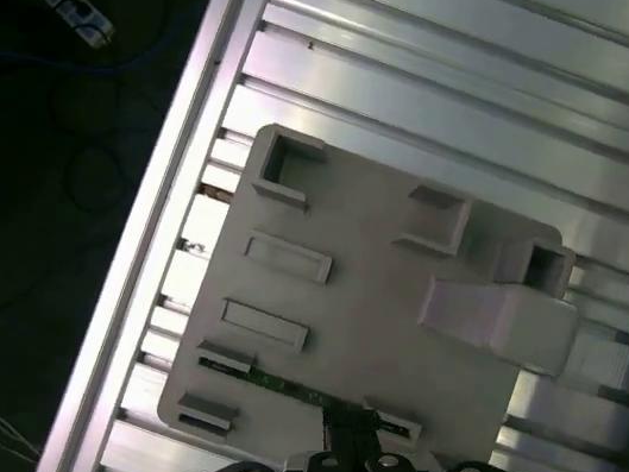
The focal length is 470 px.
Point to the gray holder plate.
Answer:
(382, 301)

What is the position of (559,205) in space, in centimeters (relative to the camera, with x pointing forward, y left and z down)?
(32.1, -16.9, -2.1)

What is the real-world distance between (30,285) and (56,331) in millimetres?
126

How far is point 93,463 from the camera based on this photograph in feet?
1.00

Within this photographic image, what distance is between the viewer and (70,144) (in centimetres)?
115.0

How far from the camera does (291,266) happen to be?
0.986ft

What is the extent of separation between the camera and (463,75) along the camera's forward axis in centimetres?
32.6

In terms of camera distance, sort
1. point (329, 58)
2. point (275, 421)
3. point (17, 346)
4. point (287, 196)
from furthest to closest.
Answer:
point (17, 346), point (329, 58), point (275, 421), point (287, 196)

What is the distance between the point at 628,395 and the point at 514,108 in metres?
0.21

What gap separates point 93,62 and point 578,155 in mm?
1170

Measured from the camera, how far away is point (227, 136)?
324 mm

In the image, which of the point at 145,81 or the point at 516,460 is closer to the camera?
the point at 516,460

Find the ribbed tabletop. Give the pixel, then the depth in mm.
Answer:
[477,63], 327 mm

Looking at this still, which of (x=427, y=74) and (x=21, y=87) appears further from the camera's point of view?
(x=21, y=87)

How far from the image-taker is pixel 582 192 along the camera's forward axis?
1.055ft

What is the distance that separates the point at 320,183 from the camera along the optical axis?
31.4cm

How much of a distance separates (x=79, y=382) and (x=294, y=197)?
0.19 m

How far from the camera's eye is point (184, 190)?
12.57 inches

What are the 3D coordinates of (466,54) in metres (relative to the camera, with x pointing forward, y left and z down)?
(0.327, -0.106, -0.126)
